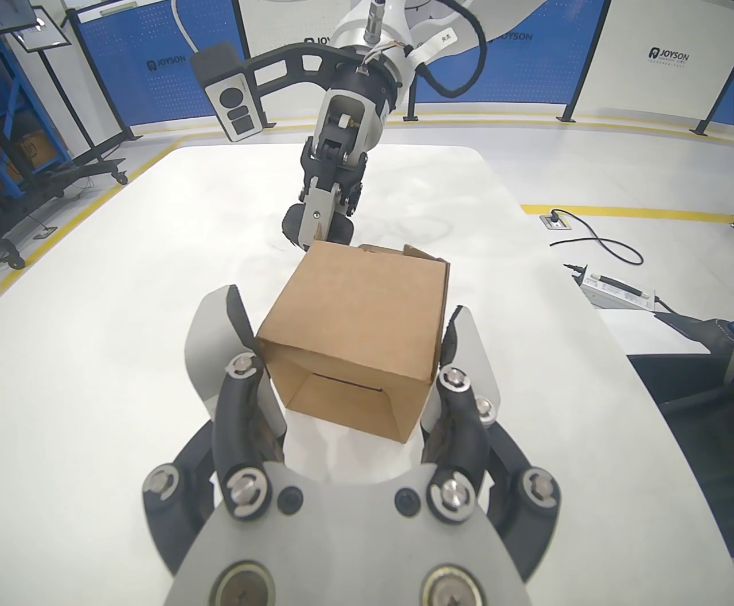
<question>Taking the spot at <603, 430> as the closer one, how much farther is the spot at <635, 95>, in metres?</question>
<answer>My estimate is 2.07 m.</answer>
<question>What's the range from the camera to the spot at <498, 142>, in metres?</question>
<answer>Looks like 2.13 m.</answer>
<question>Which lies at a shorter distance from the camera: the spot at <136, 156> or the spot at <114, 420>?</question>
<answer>Pretty sure it's the spot at <114, 420>.</answer>
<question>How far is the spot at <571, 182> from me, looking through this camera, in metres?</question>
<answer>Estimated at 1.63 m.</answer>
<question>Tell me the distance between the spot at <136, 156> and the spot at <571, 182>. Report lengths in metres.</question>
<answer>approx 3.49 m</answer>
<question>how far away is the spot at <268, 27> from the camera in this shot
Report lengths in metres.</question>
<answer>2.09 m or so.</answer>
